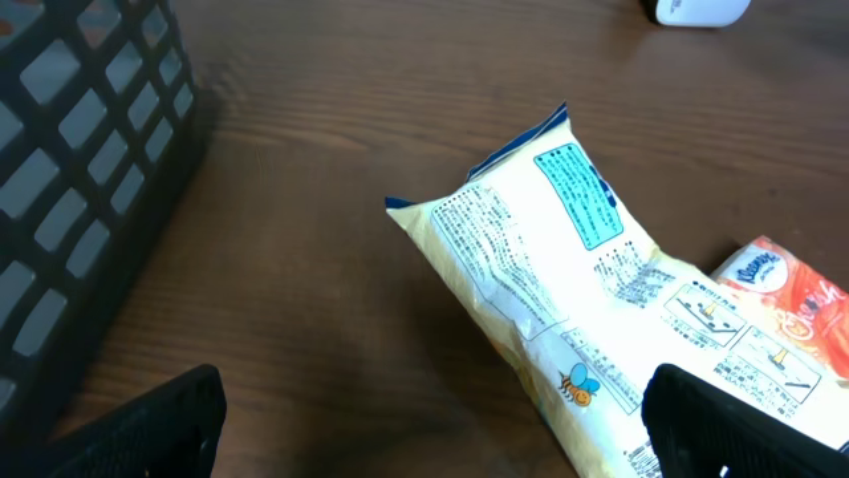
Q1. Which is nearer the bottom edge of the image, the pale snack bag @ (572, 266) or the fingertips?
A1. The fingertips are nearer the bottom of the image than the pale snack bag @ (572, 266).

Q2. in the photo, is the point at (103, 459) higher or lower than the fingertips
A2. The point at (103, 459) is lower in the photo.

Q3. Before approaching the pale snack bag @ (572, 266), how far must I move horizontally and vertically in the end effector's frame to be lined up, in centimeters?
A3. You'd move 7.1 centimeters right and 3.1 centimeters down.

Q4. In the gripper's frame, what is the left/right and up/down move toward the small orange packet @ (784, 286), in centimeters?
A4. Move 18.8 centimeters right and 4.8 centimeters down.

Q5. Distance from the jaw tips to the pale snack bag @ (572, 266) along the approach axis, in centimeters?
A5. Roughly 11.2 centimeters.

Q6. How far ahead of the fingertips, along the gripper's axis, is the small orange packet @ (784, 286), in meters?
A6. I'd say 0.119 meters.

